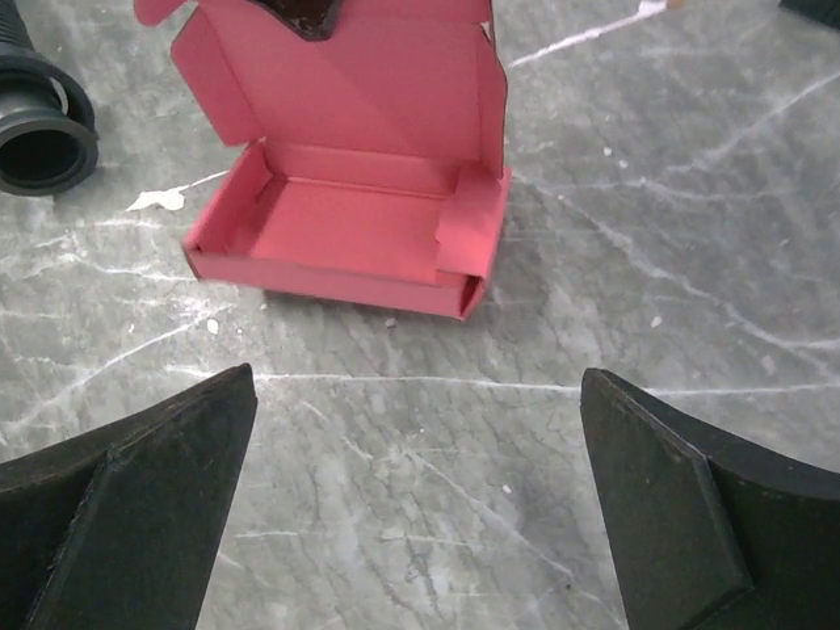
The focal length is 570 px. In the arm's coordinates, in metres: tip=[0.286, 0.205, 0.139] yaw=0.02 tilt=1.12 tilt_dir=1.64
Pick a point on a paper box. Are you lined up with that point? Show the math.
Paper box: pixel (353, 213)
Spot straight below the gripper: (458, 417)
Offset right in the image ≈ -0.052 m
Offset up in the image ≈ 0.103 m
Image right, in the arm's axes = (cos(yaw), sin(yaw)) = (cos(0.02), sin(0.02)) = (1.000, 0.020)
Image up, in the arm's axes = (-sin(yaw), cos(yaw)) = (-0.020, 1.000)
Move = offset right × image right + offset up × image up = -0.052 × (1.000, 0.020) + 0.103 × (-0.020, 1.000) = (-0.054, 0.102) m
Goal = tip + move = (0.286, 0.205) + (-0.054, 0.102) = (0.232, 0.307) m
Length of the move = √((-0.054)² + 0.102²) = 0.115 m
Lined up (within 0.02 m)? 0.115 ≥ 0.02, so no
